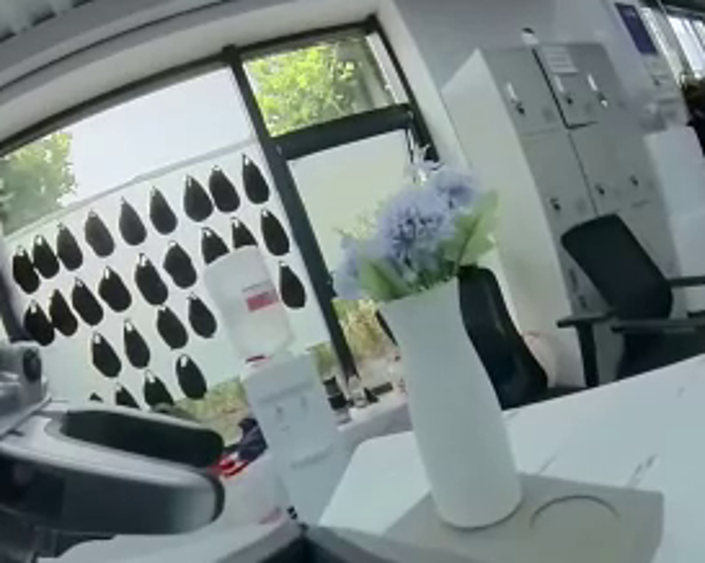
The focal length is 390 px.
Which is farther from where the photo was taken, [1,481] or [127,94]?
[127,94]

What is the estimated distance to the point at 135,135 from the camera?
2.05 m

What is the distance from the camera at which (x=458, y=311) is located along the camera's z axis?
35.1 cm

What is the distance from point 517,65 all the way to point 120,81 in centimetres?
212.7

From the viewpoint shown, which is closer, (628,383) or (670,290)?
(628,383)

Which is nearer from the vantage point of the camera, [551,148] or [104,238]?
[551,148]

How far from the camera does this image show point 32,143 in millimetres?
1884

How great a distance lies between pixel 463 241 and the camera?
318 mm

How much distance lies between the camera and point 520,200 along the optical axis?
1.81 meters

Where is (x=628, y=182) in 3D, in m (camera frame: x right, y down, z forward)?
(1.429, -0.545, 1.833)

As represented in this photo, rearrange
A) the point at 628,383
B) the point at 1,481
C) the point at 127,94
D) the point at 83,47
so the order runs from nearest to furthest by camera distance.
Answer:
the point at 1,481 < the point at 628,383 < the point at 83,47 < the point at 127,94

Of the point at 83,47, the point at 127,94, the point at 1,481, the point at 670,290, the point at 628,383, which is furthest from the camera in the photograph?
the point at 127,94

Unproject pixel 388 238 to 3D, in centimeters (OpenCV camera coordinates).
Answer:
(2.8, -3.4, 30.8)

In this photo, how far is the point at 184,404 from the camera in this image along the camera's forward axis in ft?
6.55

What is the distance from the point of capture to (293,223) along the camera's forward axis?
7.075 ft

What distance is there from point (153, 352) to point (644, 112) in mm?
3698

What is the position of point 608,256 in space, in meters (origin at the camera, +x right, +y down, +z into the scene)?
(0.960, -0.113, 1.359)

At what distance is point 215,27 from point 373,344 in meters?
2.00

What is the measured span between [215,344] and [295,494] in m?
0.97

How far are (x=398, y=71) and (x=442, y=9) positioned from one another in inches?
18.64

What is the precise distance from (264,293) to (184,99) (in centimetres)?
140.8

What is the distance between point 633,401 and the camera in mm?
524

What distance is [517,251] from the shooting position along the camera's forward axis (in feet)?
6.37
